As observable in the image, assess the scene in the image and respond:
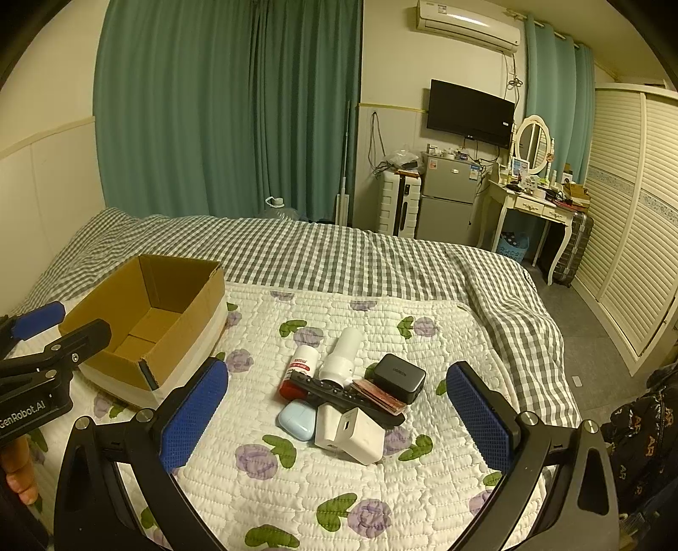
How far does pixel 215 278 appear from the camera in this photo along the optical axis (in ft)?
1.111

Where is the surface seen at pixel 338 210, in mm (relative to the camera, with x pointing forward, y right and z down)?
(2285, -5, -662)

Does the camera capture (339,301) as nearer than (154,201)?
Yes

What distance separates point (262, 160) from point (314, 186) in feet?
1.772

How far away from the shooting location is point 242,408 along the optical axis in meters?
0.279

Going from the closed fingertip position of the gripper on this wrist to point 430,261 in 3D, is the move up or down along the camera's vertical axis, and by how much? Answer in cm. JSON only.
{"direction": "up", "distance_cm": 8.8}

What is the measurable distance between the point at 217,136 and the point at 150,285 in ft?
5.184

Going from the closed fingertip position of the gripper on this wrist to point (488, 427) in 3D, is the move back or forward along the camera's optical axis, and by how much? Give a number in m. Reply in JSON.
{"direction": "back", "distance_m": 0.062}

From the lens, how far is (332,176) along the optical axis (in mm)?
2165

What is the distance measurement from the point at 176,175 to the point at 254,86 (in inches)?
47.11

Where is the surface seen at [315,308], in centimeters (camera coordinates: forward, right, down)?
(44.0, -3.9, 3.9)

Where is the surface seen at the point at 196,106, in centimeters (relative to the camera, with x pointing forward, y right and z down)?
(116.4, -88.5, -111.0)

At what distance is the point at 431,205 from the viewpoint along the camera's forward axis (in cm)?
173.0

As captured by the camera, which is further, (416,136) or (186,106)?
(416,136)

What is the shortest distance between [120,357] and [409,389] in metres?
0.328

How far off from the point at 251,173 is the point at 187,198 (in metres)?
0.885

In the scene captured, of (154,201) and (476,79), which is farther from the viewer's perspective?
(476,79)

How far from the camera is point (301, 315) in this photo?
429 mm

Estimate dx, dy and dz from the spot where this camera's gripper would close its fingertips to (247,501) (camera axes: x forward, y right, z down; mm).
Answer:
(49, -90, 175)

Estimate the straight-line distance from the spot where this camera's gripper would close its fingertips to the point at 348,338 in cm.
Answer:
24.3

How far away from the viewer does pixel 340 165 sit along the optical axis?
2.103 meters

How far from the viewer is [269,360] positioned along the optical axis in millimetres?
357

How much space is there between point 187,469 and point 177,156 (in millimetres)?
1556

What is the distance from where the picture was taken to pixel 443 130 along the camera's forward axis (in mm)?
1667

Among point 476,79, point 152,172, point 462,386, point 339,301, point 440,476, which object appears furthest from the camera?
point 476,79

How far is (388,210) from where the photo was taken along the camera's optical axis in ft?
5.821

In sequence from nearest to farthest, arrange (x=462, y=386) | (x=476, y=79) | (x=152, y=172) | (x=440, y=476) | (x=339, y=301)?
(x=462, y=386)
(x=440, y=476)
(x=339, y=301)
(x=152, y=172)
(x=476, y=79)
